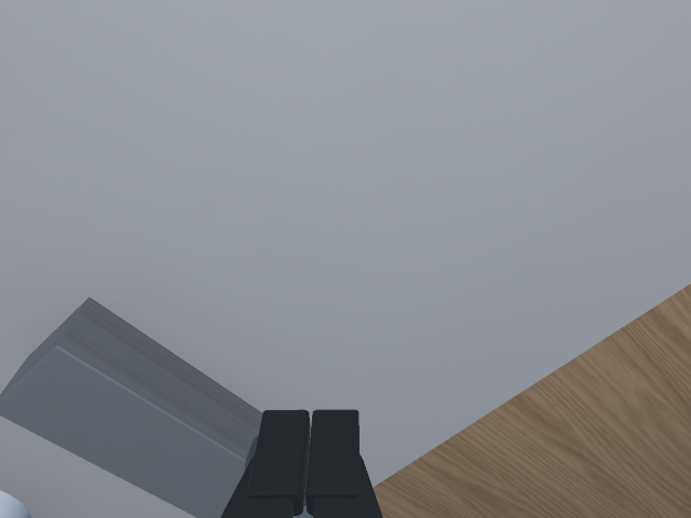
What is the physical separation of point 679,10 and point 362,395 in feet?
0.59

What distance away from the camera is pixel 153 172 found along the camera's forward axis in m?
0.17

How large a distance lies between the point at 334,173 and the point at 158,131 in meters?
0.06

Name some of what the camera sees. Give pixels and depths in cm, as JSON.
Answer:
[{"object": "block", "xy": [135, 411], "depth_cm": 18.5}]

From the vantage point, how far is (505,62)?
154 millimetres

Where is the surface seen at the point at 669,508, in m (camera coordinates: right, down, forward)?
(1.056, 0.813, 1.638)

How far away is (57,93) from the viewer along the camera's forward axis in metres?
0.15

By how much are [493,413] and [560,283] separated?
1.28 m

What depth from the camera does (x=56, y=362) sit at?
171 millimetres

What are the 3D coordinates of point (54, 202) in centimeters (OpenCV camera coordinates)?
(-9.9, -1.9, 17.2)

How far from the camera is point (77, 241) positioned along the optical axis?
0.590ft

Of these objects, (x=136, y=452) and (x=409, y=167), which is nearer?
(x=409, y=167)

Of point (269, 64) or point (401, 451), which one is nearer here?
point (269, 64)

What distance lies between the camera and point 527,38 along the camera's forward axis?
0.15m

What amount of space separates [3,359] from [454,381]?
0.622 ft

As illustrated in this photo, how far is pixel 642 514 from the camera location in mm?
1648

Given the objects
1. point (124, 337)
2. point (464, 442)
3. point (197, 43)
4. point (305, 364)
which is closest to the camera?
point (197, 43)

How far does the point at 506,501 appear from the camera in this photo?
157.9 cm
